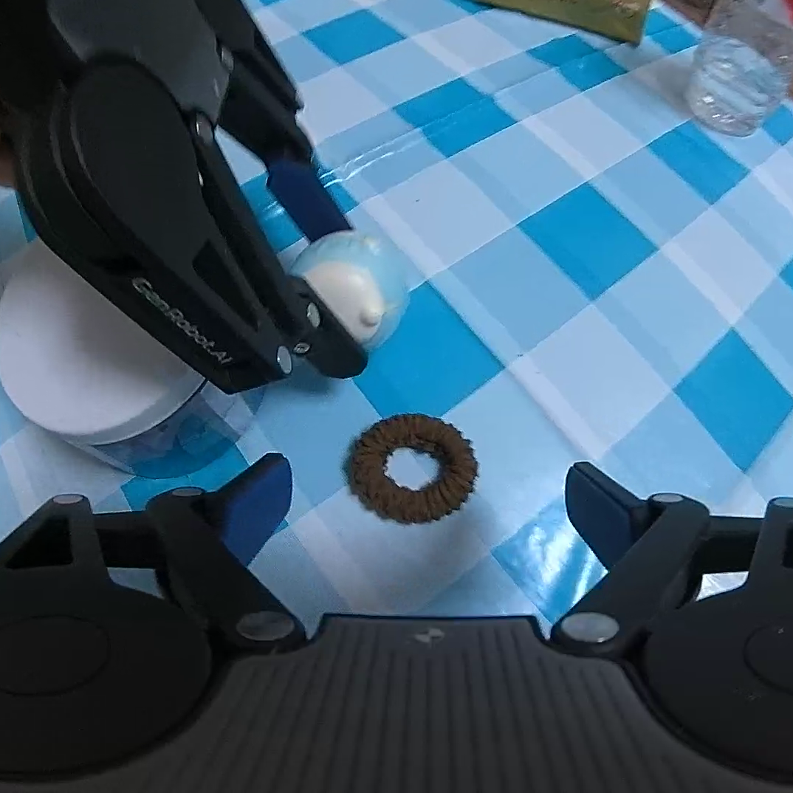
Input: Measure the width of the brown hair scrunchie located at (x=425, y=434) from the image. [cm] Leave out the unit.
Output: 4.9
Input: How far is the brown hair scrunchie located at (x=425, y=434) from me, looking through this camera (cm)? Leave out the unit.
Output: 20.9
